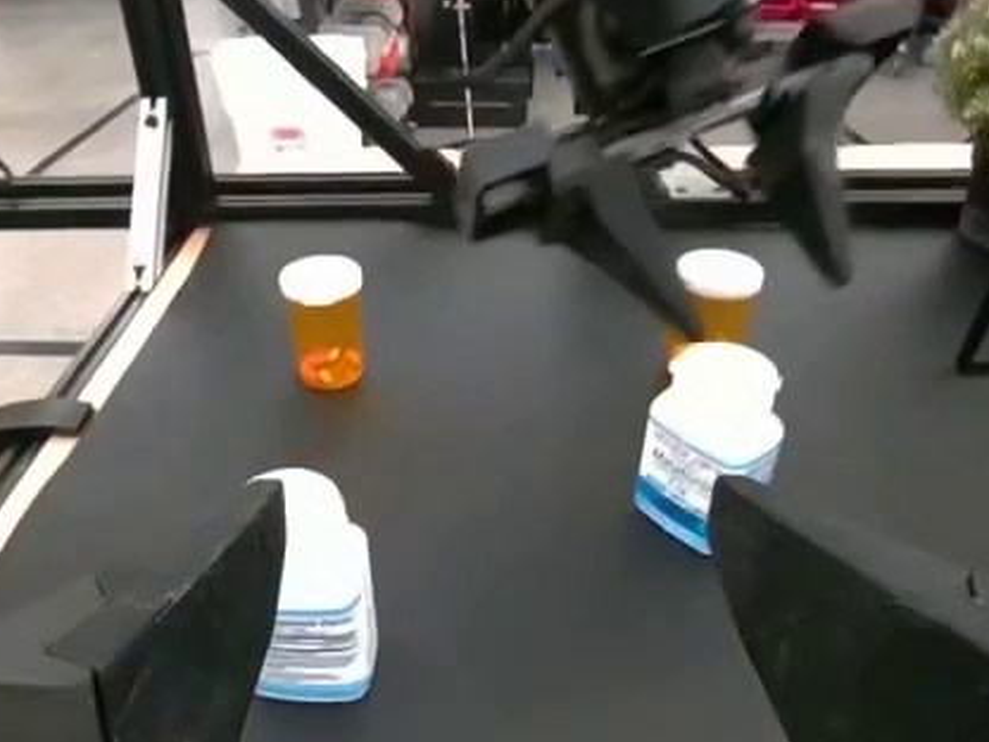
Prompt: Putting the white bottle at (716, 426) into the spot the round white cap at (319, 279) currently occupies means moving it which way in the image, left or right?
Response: Left

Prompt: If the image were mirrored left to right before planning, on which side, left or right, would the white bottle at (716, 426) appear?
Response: Left

